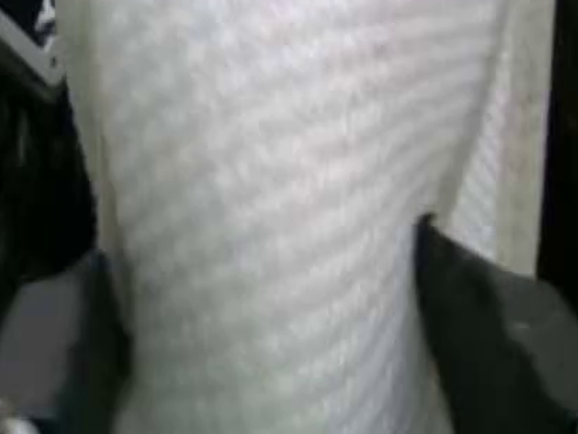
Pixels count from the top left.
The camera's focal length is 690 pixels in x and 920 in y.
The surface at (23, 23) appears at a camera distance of 0.211 metres.
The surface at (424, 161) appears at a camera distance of 0.131 metres.
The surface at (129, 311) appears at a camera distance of 0.113 metres.
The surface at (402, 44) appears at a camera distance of 0.125 metres.
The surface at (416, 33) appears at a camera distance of 0.128 metres.
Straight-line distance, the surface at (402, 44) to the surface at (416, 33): 0.005 metres.
